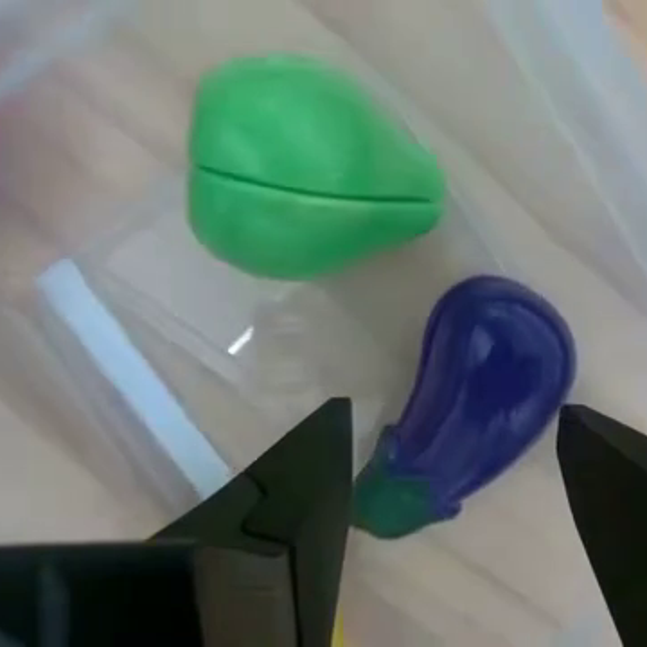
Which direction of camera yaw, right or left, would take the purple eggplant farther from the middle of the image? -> left
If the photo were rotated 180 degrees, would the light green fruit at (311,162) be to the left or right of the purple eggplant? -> right
